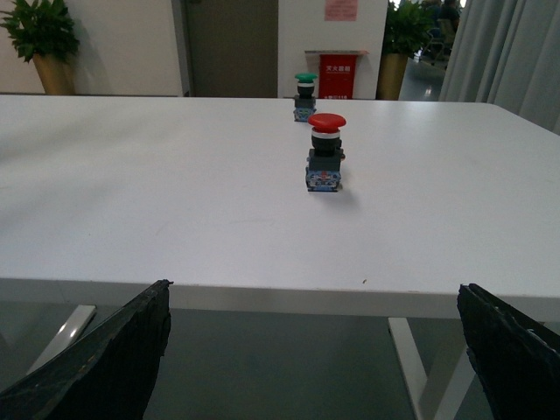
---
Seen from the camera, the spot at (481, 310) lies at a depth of 8.8 centimetres.
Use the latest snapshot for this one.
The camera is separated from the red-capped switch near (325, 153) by 35.3 centimetres.
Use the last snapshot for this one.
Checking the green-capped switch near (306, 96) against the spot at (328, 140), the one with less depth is the spot at (328, 140).
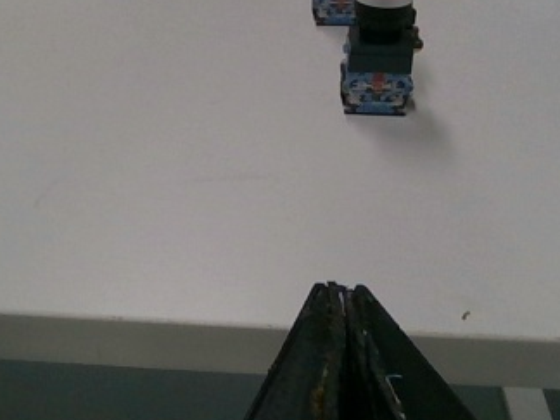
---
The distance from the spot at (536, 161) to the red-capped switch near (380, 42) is 9.5 centimetres.
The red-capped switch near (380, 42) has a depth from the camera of 33.6 centimetres.
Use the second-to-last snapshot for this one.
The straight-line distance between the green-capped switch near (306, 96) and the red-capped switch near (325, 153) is 28.1 centimetres.
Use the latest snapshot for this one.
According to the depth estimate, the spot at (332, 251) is 27.8 centimetres from the camera.
